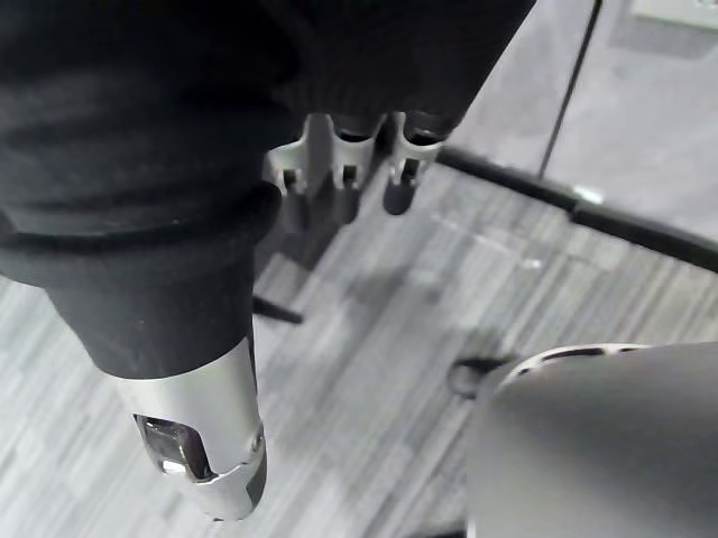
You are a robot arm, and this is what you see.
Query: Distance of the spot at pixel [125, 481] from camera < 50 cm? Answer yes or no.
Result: No.
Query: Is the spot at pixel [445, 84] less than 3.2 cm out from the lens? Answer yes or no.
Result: No.
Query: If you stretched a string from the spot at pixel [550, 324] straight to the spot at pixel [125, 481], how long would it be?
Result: I'd say 91.1 cm.
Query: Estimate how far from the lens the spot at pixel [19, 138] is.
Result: I'd estimate 4.1 cm.
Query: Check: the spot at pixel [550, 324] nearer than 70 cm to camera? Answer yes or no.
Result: Yes.
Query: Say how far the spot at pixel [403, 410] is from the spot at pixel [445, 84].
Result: approx 58.6 cm
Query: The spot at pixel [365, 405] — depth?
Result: Around 61.2 cm.
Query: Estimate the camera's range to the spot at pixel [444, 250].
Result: The camera is 65.2 cm from the spot at pixel [444, 250].
